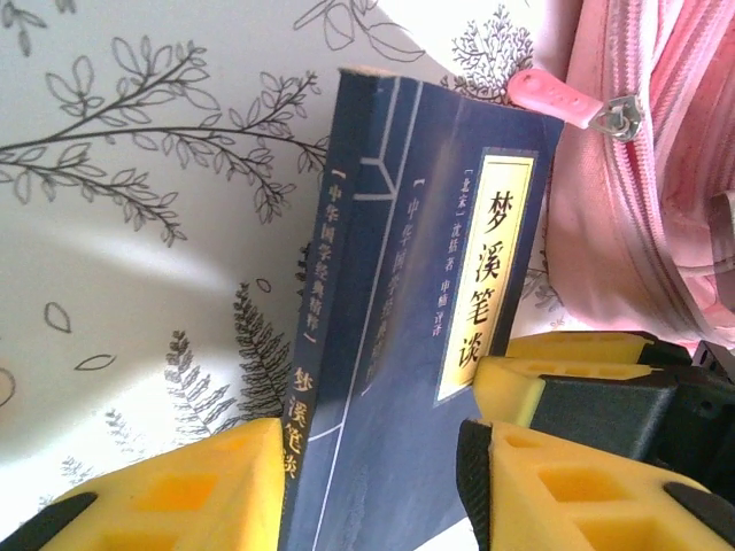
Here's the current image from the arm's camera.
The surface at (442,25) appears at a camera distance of 122 mm.
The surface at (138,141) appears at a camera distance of 82 mm.
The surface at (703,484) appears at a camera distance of 134 mm.
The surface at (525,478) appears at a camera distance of 66 mm.
